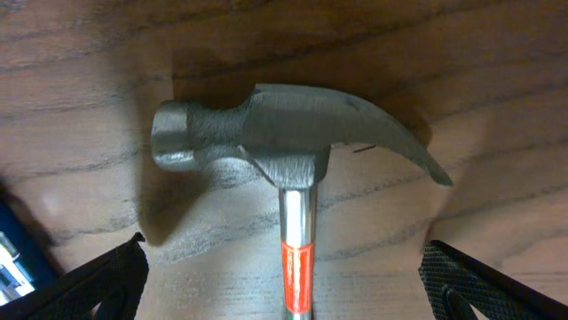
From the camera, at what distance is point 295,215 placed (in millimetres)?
75

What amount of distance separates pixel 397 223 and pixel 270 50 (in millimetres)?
67

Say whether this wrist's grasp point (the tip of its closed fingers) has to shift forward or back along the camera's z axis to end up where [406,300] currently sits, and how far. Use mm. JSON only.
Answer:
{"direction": "forward", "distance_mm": 21}

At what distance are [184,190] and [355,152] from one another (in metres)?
0.053

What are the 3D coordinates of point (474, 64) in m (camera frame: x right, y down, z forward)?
(0.044, -0.022, 0.065)

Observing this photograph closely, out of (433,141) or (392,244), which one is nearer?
(433,141)

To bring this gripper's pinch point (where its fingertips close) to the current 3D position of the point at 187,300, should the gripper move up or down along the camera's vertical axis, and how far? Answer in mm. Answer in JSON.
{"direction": "down", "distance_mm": 25}

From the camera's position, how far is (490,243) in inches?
3.79

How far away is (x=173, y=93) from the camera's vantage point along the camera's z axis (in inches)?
2.83

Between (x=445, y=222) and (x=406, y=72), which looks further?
(x=445, y=222)

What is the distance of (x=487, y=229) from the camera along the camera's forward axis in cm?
9.3

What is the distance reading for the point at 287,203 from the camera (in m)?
0.073

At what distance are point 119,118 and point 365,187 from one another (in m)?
0.071

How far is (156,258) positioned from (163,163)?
60 millimetres

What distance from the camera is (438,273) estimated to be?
83 mm

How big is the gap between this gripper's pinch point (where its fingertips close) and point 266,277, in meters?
0.020

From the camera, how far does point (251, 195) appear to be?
8.9cm

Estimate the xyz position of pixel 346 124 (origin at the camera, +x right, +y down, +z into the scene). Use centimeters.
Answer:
(1.4, -0.7, 6.2)

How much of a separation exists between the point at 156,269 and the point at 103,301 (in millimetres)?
27

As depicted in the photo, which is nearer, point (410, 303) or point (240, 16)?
point (240, 16)

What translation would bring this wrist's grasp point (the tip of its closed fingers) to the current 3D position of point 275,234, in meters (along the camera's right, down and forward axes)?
(-0.002, -0.009, 0.003)

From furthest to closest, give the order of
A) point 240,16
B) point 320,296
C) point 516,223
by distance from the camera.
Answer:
point 320,296, point 516,223, point 240,16

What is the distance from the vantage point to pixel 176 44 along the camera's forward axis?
2.59 inches

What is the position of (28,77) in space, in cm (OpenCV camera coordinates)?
(-6.3, -2.0, 7.1)

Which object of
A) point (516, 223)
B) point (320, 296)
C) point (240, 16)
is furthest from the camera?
point (320, 296)

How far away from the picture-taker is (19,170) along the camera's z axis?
87 mm

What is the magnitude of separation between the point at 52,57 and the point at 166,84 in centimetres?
2.7
